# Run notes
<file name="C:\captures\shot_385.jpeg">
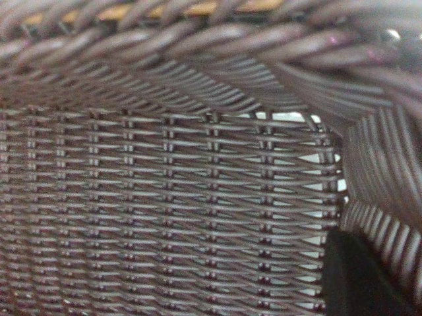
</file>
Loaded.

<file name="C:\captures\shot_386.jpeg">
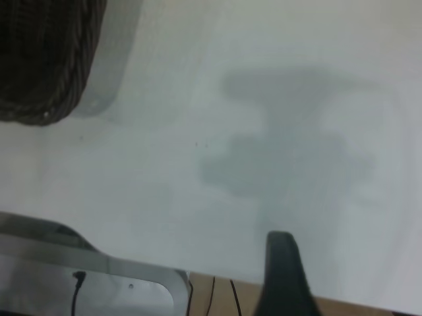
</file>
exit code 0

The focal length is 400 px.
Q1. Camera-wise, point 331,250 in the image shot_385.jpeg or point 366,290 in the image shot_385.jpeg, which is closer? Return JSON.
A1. {"answer": "point 366,290 in the image shot_385.jpeg"}

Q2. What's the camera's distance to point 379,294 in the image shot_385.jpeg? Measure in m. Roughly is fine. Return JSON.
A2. {"answer_m": 0.09}

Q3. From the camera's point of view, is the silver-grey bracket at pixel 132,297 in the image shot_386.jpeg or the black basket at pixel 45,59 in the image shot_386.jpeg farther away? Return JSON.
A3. {"answer": "silver-grey bracket"}

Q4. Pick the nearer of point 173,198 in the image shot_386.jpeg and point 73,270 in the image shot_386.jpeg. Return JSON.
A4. {"answer": "point 173,198 in the image shot_386.jpeg"}

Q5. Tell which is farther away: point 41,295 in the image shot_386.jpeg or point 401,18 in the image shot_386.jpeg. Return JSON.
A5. {"answer": "point 41,295 in the image shot_386.jpeg"}

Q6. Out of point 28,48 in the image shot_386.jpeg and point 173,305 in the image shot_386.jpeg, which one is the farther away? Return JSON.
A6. {"answer": "point 173,305 in the image shot_386.jpeg"}

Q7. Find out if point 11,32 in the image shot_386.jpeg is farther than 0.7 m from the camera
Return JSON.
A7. {"answer": false}

